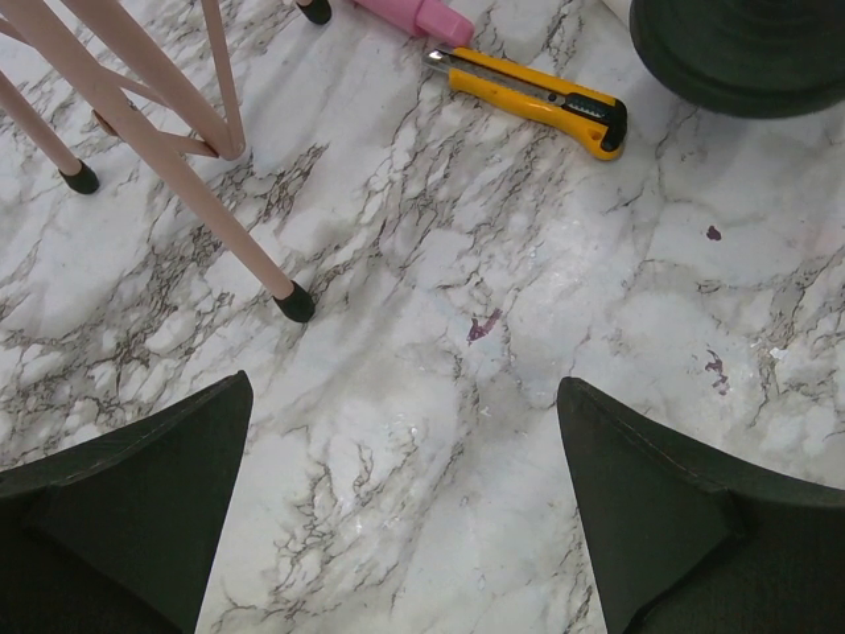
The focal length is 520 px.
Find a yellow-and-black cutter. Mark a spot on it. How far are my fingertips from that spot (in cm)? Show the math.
Where the fingertips would meet: pixel (403, 389), depth ~ 14.9 cm
Yellow-and-black cutter: pixel (594, 118), depth ~ 31.4 cm
Ahead = object depth - fingertip depth = 31.4 - 14.9 = 16.5 cm
Right of the fingertips ~ 10.9 cm
Down from the fingertips ~ -14.4 cm
Distance = sqrt(ahead**2 + right**2 + down**2) = sqrt(16.5**2 + 10.9**2 + (-14.4)**2) = 24.5 cm
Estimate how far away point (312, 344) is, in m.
0.330
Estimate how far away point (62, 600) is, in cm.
7.3
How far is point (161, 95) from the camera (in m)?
0.286
